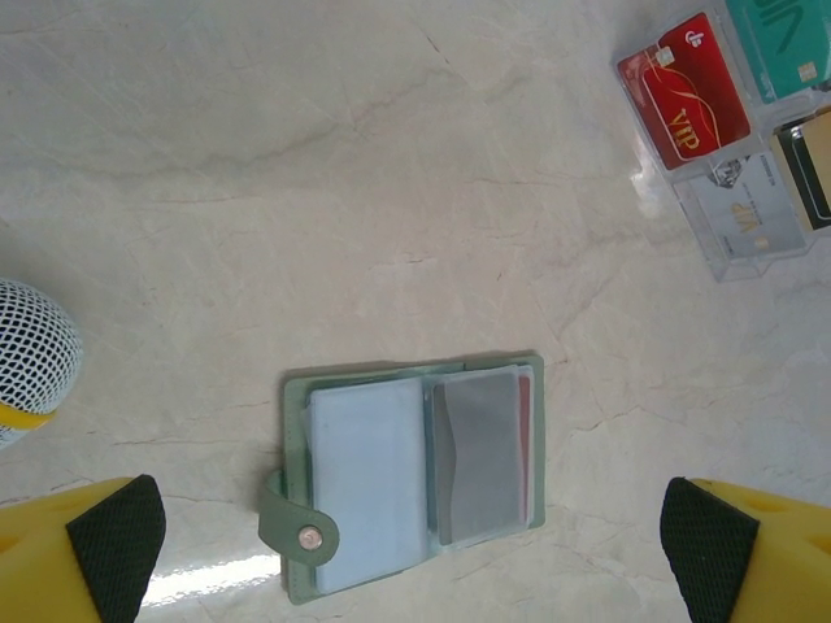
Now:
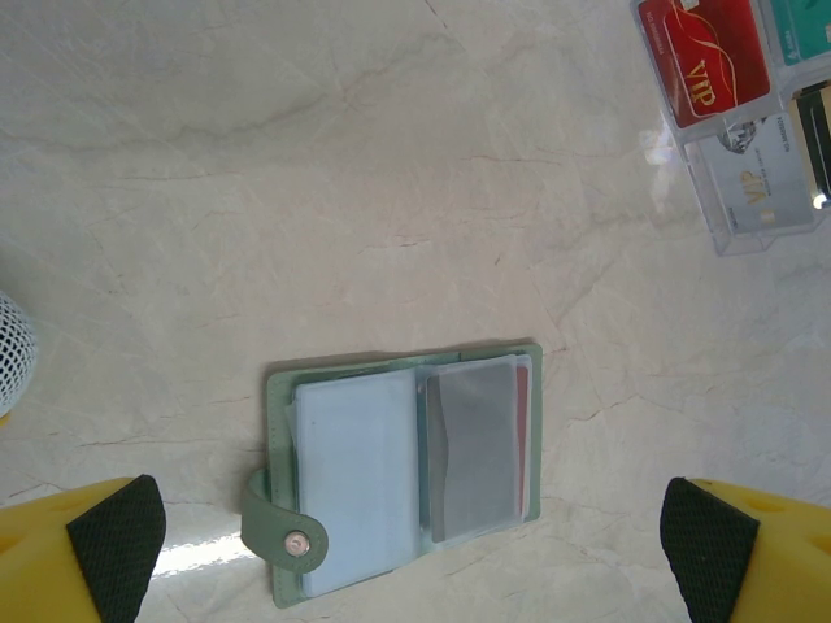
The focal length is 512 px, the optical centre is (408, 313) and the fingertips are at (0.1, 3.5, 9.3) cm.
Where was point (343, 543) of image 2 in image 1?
[354, 542]
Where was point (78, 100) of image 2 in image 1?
[120, 133]
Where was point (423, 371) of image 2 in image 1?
[430, 380]
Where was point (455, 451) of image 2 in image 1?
[461, 456]
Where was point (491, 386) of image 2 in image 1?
[494, 395]
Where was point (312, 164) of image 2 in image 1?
[326, 187]
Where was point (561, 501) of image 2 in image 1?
[566, 510]
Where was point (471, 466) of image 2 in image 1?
[476, 472]
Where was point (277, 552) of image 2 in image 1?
[291, 545]
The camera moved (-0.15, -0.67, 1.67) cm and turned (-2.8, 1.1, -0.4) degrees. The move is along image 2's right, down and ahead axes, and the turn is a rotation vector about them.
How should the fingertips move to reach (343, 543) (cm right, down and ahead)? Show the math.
In image 1: (354, 542)
Lens distortion: small
Corrected for the turn = (354, 542) rotated by (2.8, -1.1, 0.4) degrees = (344, 513)
Disparity in y = 513 - 543 = -30 px
Pixels from centre = 513 - 313 = 200 px
Depth = (focal length × move down - pixels from centre × move ahead) / disparity = (512 × (-0.67) - 200 × 1.67) / (-30) = (-343.04 - 334) / (-30) = -677.04 / (-30) = 22.6 cm
Right of the camera = (x - centre x) × depth / focal length = (343 - 408) × 22.6 / 512 = -2.9 cm
Down from the camera = (y - centre y) × depth / focal length = (543 - 313) × 22.6 / 512 = 10.2 cm
From the fingertips = (right, down, depth) - fingertips = (-2.9, 10.2, 22.6) - (0.1, 3.5, 9.3) = (-3.0, 6.7, 13.3) cm
Is that point where the fingertips would close? no
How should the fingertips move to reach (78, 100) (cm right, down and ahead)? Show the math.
In image 1: (120, 133)
Lens distortion: small
Corrected for the turn = (120, 133) rotated by (2.8, -1.1, 0.4) degrees = (103, 100)
Disparity in x = 103 - 78 = 25 px
Pixels from centre = 103 - 408 = -305 px
Depth = (focal length × move right - pixels from centre × move ahead) / disparity = (512 × (-0.15) - (-305) × 1.67) / 25 = (-76.8 - (-509.35)) / 25 = 432.55 / 25 = 17.3 cm
Right of the camera ≈ -11.3 cm
Down from the camera ≈ -7.3 cm
From the fingertips = (right, down, depth) - fingertips = (-11.3, -7.3, 17.3) - (0.1, 3.5, 9.3) = (-11.4, -10.8, 8.0) cm
Is that point where the fingertips would close? no
